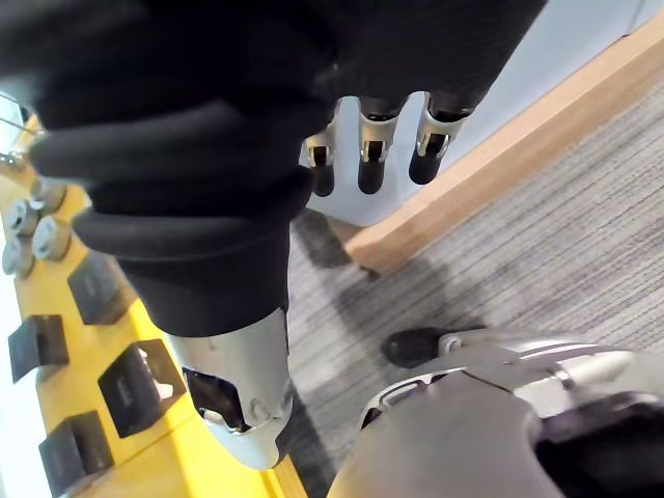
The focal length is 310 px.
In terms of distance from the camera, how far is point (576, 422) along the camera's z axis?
10.5cm

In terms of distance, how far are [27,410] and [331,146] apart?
2.482ft

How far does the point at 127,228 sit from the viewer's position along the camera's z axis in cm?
5.1

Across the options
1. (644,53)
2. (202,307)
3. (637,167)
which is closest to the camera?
(202,307)

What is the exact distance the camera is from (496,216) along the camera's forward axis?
53.1 centimetres

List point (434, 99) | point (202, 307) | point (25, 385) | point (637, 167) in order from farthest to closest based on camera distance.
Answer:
point (25, 385)
point (637, 167)
point (434, 99)
point (202, 307)

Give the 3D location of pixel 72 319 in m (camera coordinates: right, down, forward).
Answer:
(-0.442, 0.100, 0.553)

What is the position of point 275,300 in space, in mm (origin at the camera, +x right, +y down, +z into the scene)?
(-11, 9, 71)

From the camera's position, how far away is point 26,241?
2.030 ft

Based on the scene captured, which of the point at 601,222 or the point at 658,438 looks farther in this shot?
the point at 601,222

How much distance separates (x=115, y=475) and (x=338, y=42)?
0.623 m

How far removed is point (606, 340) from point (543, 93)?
36.2cm

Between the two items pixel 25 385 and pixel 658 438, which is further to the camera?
pixel 25 385

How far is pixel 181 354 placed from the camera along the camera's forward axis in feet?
0.248

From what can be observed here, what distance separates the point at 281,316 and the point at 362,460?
0.226 ft

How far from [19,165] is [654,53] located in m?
1.135

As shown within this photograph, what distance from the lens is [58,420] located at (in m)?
0.524

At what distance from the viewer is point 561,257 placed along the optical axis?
1.608 ft

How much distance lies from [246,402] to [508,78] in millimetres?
345

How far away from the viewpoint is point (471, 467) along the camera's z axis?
0.084 m

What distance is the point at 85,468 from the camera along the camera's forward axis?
0.473m

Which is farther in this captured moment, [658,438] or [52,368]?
[52,368]

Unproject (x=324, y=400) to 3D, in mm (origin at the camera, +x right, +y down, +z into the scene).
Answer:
(0, 264, 599)
